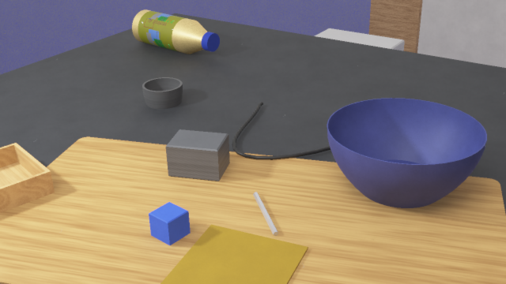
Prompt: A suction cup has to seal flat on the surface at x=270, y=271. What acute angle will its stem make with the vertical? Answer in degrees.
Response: 0

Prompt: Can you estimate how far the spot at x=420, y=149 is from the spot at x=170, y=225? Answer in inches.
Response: 11.4

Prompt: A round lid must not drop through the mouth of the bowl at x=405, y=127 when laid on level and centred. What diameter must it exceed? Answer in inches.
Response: 5.9

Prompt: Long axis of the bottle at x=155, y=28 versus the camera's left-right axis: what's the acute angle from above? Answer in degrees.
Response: 39

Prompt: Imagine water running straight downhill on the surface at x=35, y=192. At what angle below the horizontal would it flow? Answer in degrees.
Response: 90

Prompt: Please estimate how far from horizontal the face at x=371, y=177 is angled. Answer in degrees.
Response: 70

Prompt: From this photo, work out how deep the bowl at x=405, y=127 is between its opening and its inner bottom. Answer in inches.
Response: 2.4

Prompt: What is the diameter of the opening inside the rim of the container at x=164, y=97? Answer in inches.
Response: 1.9

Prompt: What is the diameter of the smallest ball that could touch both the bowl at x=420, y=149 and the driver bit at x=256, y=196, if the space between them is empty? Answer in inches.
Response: 3.2

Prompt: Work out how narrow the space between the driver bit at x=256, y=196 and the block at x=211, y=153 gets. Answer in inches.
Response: 1.8

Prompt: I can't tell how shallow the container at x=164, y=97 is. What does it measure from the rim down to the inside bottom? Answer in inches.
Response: 0.9

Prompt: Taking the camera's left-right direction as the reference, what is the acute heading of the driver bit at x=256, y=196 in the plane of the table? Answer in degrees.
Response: 75

